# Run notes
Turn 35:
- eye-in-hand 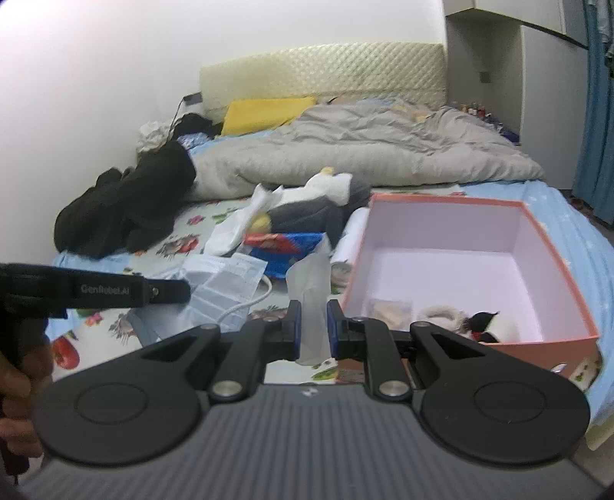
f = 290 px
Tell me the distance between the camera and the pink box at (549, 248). 318 mm
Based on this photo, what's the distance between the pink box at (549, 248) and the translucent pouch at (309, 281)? 391 mm
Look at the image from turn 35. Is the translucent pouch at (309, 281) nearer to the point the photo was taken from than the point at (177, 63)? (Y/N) Y
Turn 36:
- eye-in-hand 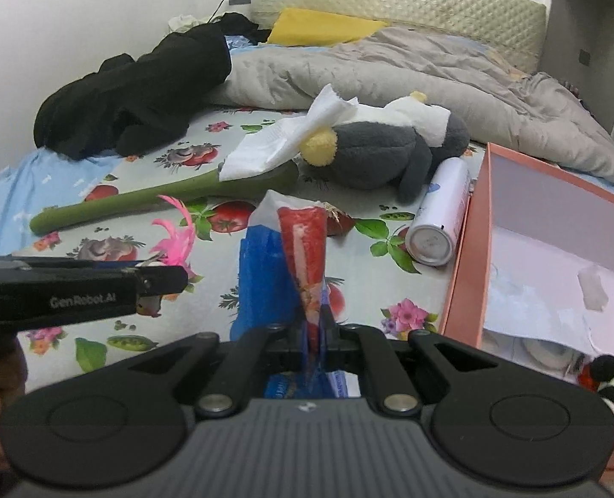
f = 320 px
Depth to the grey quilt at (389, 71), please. 608 mm
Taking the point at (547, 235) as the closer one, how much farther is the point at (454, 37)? 514 mm
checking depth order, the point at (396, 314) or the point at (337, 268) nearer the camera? the point at (396, 314)
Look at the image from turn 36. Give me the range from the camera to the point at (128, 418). 51 mm
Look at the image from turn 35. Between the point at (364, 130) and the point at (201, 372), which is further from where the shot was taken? the point at (364, 130)
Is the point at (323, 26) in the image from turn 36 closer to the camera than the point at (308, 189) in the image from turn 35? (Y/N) N
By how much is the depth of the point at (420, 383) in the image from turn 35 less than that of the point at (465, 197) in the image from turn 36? 301 mm
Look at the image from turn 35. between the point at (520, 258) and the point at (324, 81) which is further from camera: the point at (324, 81)
